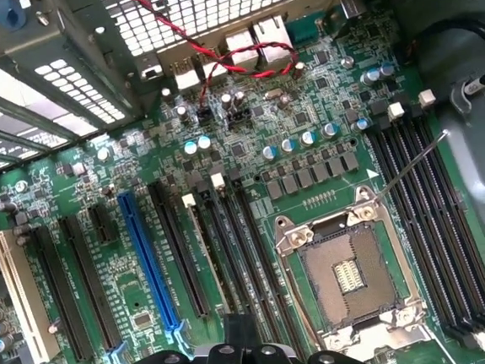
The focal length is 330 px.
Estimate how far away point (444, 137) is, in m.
0.213
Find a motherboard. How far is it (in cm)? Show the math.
Pixel: (195, 214)
Edges: (5, 356), (461, 180)
Size in the image = sqrt((461 - 5)**2 + (356 - 180)**2) = 489 px
Physical size ~ 31.8 cm
Distance from the camera = focal length * physical size / size in the image = 330 * 31.8 / 489 = 21.5 cm
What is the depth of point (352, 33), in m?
0.216
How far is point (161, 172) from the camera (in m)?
0.218
